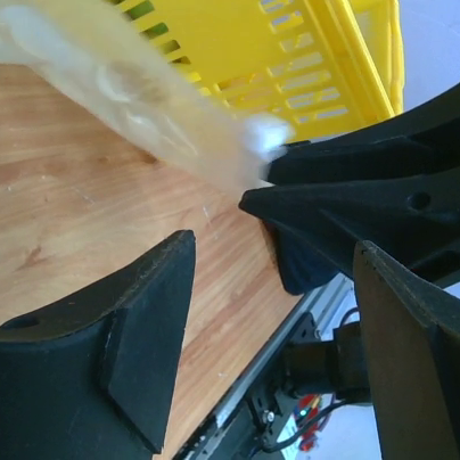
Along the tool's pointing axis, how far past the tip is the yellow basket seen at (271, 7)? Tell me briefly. Estimated 20.8 centimetres.
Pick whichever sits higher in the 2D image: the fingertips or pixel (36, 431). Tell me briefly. The fingertips are higher in the 2D image.
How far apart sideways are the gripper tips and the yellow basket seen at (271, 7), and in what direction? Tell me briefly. 0.6 centimetres to the left or so.
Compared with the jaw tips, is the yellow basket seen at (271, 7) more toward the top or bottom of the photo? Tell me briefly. The yellow basket seen at (271, 7) is closer to the top edge than the jaw tips.
